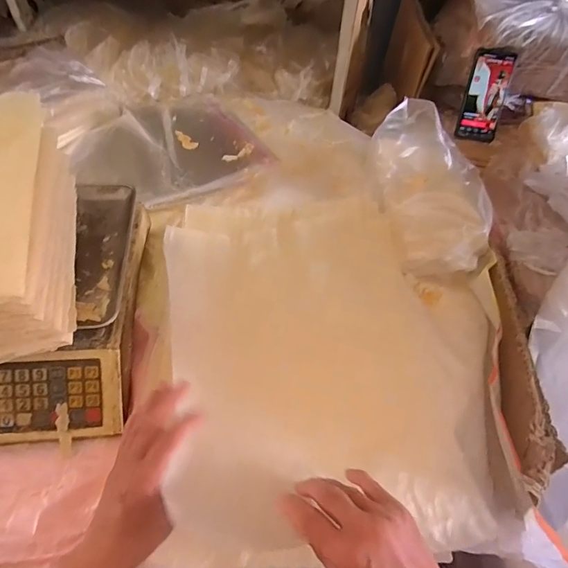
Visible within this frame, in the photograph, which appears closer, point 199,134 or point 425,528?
point 425,528

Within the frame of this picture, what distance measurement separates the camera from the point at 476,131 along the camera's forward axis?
2.705 feet

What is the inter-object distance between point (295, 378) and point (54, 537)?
29.1cm

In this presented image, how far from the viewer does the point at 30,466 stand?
0.437 metres

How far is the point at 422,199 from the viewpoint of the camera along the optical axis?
650 mm

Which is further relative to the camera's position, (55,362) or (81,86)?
(81,86)

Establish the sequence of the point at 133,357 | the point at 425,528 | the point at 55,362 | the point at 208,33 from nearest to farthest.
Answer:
the point at 425,528 < the point at 55,362 < the point at 133,357 < the point at 208,33

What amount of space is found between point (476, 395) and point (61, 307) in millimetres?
496

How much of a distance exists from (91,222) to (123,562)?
1.310 feet

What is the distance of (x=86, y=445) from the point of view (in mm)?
457

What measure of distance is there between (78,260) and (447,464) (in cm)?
48.6

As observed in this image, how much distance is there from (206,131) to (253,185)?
218 millimetres

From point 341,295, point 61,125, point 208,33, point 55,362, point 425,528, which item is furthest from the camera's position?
point 208,33

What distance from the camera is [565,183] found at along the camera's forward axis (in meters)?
0.623

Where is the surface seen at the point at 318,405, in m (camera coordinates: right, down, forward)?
(0.041, 0.142, 0.472)

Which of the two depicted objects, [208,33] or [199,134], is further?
[208,33]

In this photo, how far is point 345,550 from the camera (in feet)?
0.922

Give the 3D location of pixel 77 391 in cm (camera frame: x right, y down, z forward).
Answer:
(-22.9, 12.0, 44.8)

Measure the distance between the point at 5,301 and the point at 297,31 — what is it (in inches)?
43.14

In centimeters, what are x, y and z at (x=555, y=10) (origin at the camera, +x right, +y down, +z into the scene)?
(57.8, -58.3, 85.8)

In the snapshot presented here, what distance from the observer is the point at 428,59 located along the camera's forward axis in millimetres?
837

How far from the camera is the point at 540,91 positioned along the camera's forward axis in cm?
81.8

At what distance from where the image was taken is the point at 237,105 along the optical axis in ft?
2.945
